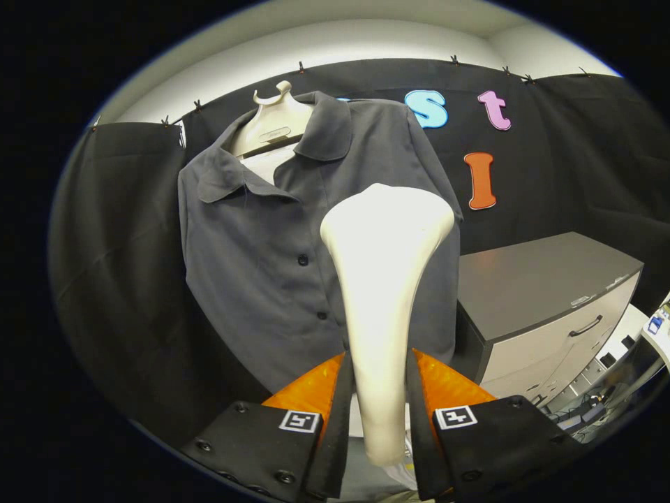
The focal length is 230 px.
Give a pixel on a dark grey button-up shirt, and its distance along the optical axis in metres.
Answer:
(260, 244), 0.334 metres

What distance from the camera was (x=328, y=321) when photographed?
0.356m

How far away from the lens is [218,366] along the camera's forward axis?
0.821 meters

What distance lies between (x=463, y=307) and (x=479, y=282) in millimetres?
102

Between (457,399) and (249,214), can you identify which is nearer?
(457,399)

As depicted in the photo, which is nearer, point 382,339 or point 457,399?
point 457,399

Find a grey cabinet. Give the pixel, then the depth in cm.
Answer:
(539, 293), 29.5 cm

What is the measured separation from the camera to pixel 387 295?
0.403 ft

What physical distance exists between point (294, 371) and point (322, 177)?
0.396 metres

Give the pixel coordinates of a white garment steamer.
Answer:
(382,293)

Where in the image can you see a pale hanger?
[272, 122]

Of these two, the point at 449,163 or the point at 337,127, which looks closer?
the point at 337,127

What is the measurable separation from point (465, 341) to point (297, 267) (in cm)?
32.6

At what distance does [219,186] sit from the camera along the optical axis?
315 mm

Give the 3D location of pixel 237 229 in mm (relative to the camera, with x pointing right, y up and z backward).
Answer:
(-152, 39, -330)

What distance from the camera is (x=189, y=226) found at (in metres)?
0.339

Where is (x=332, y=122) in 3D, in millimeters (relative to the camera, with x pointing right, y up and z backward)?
(-13, 208, -276)

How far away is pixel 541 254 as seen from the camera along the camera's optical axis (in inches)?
16.32

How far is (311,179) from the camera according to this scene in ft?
1.025

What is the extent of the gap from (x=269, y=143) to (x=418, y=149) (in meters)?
0.229

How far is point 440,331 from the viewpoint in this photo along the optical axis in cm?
33.7
